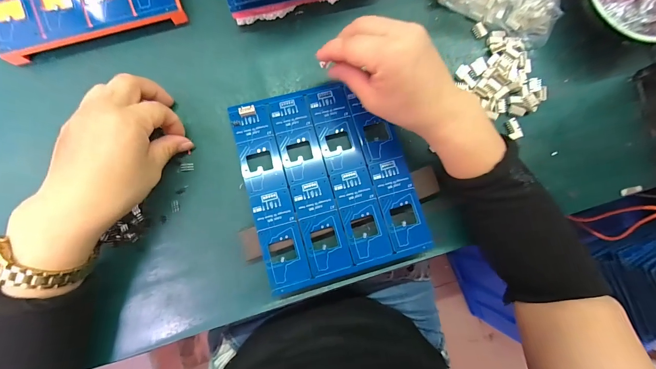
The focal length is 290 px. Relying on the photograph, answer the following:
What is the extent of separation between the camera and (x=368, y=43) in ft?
0.710

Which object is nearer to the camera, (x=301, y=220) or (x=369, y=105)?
(x=369, y=105)

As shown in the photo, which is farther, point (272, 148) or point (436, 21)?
point (436, 21)

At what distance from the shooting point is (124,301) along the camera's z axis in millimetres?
276

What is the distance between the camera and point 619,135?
0.338 metres

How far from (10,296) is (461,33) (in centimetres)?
45.9

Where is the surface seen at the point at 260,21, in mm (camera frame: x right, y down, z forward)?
(-71, -172, 304)

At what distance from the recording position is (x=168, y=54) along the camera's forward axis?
11.52 inches

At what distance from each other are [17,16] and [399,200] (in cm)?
39.1

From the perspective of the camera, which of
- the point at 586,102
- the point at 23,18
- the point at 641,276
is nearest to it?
the point at 23,18

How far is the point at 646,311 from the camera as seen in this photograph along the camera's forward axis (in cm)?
53.0

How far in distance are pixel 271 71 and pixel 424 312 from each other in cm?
38.0

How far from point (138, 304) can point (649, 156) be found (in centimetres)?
58.8

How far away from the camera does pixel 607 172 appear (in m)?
0.337

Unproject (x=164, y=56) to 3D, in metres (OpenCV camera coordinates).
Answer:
(-0.165, -0.129, 0.291)

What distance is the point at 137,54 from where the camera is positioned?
28.7 centimetres

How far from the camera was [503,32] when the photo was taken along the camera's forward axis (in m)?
0.324

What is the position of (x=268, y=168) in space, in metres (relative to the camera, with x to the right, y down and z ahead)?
(-0.059, -0.016, 0.285)

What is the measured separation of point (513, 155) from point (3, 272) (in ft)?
1.265

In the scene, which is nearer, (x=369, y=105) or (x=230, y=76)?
(x=369, y=105)

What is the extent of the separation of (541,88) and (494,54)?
2.50 inches

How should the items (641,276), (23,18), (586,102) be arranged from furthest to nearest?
(641,276) → (586,102) → (23,18)

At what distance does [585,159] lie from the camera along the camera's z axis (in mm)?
335
